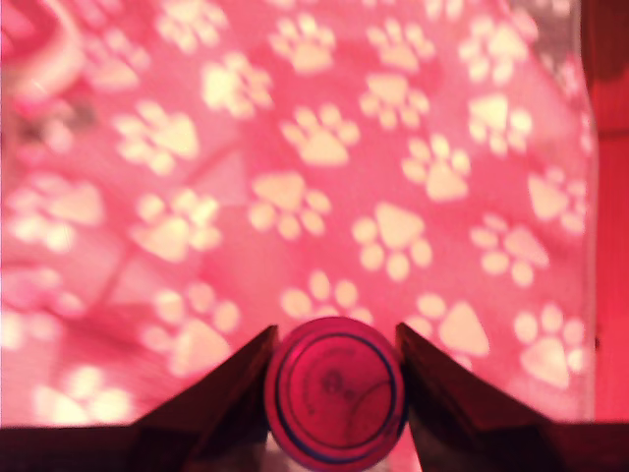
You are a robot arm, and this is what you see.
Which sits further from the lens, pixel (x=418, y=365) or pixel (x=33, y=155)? Pixel (x=33, y=155).
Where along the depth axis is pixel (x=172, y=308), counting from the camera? Around 6.2 inches.
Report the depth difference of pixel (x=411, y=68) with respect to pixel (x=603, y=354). Around 1.7 inches.
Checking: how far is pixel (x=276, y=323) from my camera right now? Around 6.3 inches.
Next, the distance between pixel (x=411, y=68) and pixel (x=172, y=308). Around 6.3 inches.
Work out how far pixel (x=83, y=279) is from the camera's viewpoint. Around 6.1 inches.
